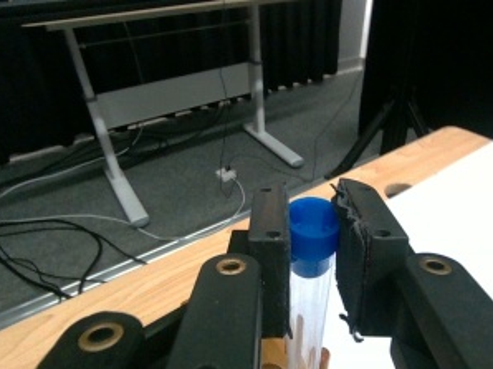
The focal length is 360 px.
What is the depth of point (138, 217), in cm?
138.3
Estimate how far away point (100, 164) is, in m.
1.78
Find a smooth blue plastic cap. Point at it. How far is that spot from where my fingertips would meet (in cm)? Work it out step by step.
Where the fingertips would meet: at (308, 222), depth ≈ 11.4 cm
Smooth blue plastic cap: at (313, 215), depth ≈ 9.3 cm
Forward = object depth - fingertip depth = 9.3 - 11.4 = -2.1 cm
Right of the fingertips ≈ 0.0 cm
Down from the fingertips ≈ -0.3 cm
Straight-line distance = sqrt(forward^2 + right^2 + down^2) = sqrt((-2.1)^2 + 0.0^2 + (-0.3)^2) = 2.1 cm
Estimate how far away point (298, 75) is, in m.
2.47
